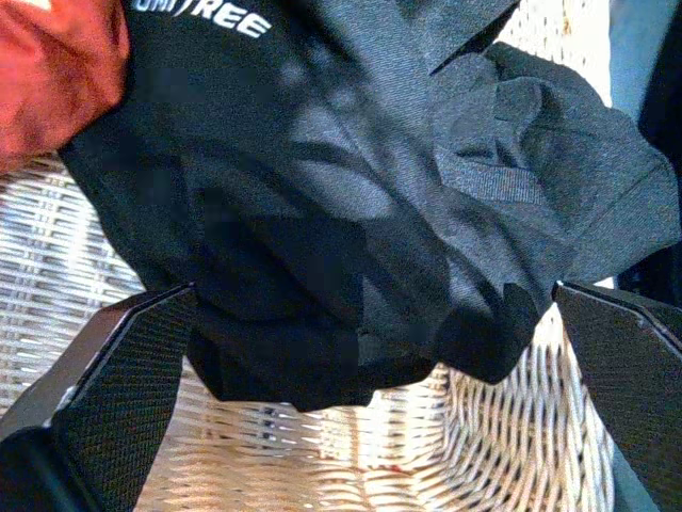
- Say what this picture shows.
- A dark garment with white lettering lies on a pale woven wicker surface between two gripper fingers, with a piece of red fabric at the upper left.
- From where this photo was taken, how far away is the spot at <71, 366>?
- 0.066 m
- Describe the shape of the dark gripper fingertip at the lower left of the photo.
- Flat, angular and tapering
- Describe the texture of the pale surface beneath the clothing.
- It has a woven, wicker-like texture of interlaced strands.
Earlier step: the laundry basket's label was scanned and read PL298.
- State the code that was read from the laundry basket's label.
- The label code was PL298.
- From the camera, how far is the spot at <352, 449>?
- 0.179 m
